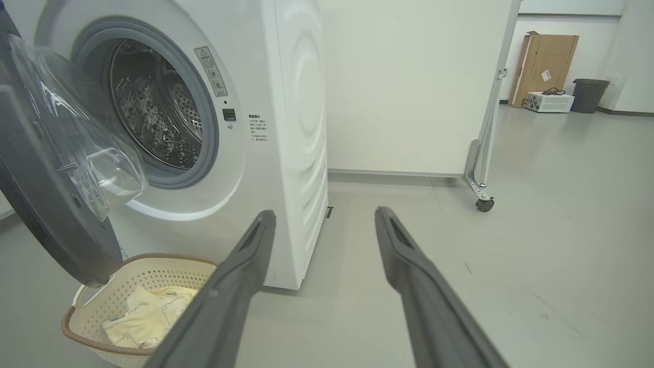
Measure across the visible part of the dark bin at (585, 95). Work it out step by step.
Real size ≈ 26.1 cm
Endpoints: (572, 94), (601, 97)
Size in the image = √((601 - 572)² + (97 - 94)²) = 29 px
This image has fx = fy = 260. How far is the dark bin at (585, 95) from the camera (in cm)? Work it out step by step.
Depth = focal length × real size / size in the image = 260 × 26.1 / 29 = 234.0 cm
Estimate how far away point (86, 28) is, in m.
0.431
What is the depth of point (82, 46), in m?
0.449
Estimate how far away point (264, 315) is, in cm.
62.3
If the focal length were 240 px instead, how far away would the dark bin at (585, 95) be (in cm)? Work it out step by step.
Depth = focal length × real size / size in the image = 240 × 26.1 / 29 = 216.0 cm
